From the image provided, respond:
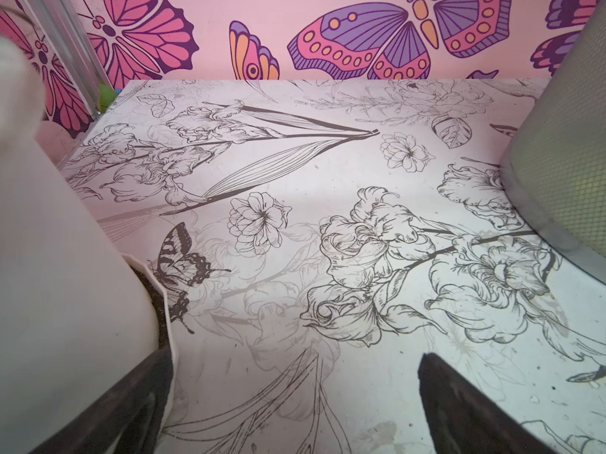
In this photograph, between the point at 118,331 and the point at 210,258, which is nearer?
the point at 118,331

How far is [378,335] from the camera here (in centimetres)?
16.7

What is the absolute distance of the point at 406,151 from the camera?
0.932ft

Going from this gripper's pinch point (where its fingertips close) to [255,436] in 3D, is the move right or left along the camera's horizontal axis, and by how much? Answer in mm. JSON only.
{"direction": "left", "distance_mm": 22}

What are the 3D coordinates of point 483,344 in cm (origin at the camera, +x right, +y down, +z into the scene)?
(11.4, 7.0, 16.6)

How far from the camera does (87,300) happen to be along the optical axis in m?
0.10

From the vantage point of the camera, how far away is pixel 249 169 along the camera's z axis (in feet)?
0.84

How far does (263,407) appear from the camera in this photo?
0.14 m

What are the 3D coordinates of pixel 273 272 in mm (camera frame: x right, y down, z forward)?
(-23, 32, 190)

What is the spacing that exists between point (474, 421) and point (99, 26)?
50.9 cm

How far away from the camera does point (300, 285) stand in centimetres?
18.6

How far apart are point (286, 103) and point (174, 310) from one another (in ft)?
0.90

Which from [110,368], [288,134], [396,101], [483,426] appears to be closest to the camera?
[483,426]

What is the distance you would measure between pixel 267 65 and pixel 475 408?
0.43 metres

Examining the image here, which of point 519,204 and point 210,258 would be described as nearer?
point 210,258

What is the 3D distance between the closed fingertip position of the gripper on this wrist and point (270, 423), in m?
0.07

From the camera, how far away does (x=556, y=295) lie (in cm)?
18.7

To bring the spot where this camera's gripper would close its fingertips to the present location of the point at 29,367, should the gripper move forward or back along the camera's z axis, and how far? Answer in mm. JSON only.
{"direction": "back", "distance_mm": 24}

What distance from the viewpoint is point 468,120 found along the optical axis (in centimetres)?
32.7

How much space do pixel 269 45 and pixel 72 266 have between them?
1.234 ft

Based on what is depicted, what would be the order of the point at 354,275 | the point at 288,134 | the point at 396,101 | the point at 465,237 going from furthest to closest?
the point at 396,101, the point at 288,134, the point at 465,237, the point at 354,275

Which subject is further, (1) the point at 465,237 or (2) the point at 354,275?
(1) the point at 465,237

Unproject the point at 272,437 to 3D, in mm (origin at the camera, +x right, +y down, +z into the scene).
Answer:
(-16, 103, 134)

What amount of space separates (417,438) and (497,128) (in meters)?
0.33

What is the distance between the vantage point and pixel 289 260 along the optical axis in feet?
0.65

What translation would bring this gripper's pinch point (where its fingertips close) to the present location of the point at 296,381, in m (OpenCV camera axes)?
(-0.001, 0.035, 0.053)

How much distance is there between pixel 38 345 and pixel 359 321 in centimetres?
15.4
